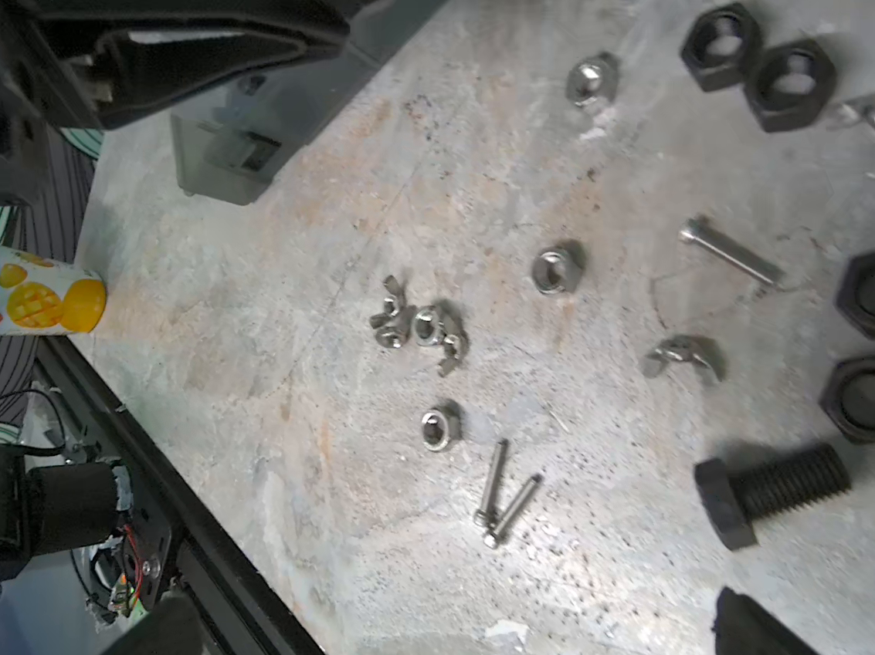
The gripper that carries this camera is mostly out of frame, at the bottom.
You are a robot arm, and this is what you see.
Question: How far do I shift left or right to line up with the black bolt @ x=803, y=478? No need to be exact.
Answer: Best guess: 11 centimetres to the right.

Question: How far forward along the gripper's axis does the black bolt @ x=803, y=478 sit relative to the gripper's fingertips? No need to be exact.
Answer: That'd be 6 centimetres.

